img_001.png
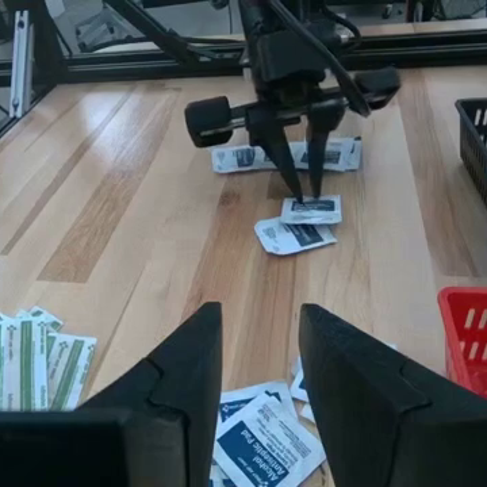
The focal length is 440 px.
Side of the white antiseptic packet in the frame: right.
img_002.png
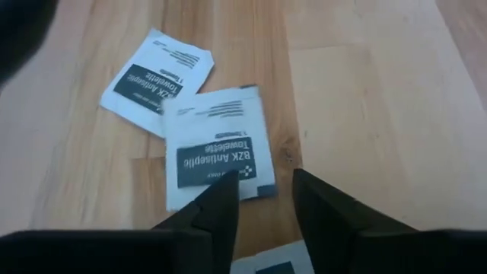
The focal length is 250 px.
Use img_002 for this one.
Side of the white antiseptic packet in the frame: left.
